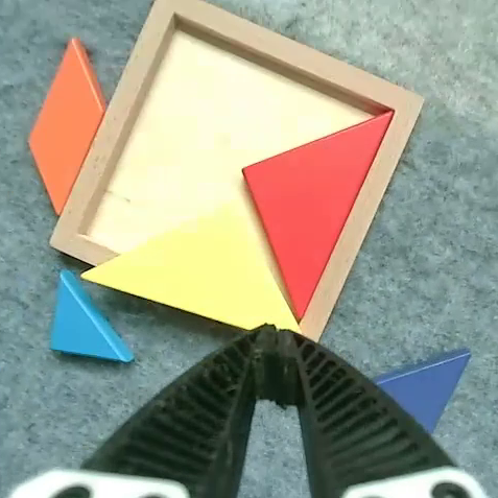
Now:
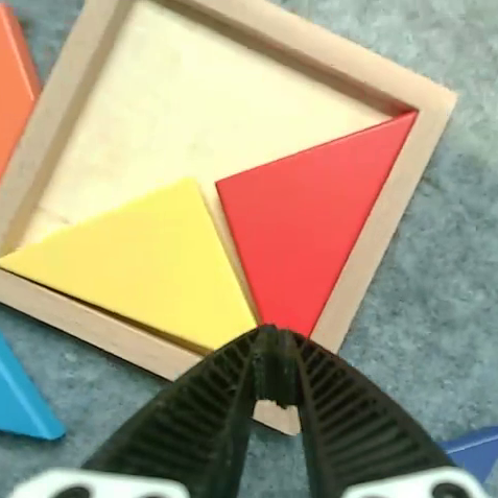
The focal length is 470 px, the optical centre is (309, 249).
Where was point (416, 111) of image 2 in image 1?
[392, 111]
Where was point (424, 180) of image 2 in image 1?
[401, 162]
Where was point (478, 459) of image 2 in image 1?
[448, 372]
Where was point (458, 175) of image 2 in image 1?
[429, 158]
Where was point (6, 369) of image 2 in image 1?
[88, 314]
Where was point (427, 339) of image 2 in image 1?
[408, 285]
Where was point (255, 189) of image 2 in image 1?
[272, 172]
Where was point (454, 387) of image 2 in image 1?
[430, 321]
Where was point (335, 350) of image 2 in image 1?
[337, 293]
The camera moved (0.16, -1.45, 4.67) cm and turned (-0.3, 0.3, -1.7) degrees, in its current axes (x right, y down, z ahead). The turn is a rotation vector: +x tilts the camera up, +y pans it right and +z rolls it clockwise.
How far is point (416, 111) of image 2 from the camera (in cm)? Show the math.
Match in image 1: (392, 111)
Lens distortion: small
Without the rotation = (392, 111) rotated by (0.3, -0.3, 1.7) degrees = (394, 111)
Parallax in x = 394 − 416 = -22 px
Pixels from centre = 394 − 309 = 85 px
Depth = (focal length × move right − pixels from centre × move ahead) / parallax = (470 × 0.16 − 85 × 4.67) / (-22) = (75.2 − 396.95) / (-22) = -321.75 / (-22) = 14.6 cm
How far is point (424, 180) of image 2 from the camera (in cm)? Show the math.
Match in image 1: (401, 162)
Lens distortion: small
Without the rotation = (401, 162) rotated by (0.3, -0.3, 1.7) degrees = (401, 162)
Parallax in x = 401 − 424 = -23 px
Pixels from centre = 401 − 309 = 92 px
Depth = (focal length × move right − pixels from centre × move ahead) / parallax = (470 × 0.16 − 92 × 4.67) / (-23) = (75.2 − 429.64) / (-23) = -354.44 / (-23) = 15.4 cm
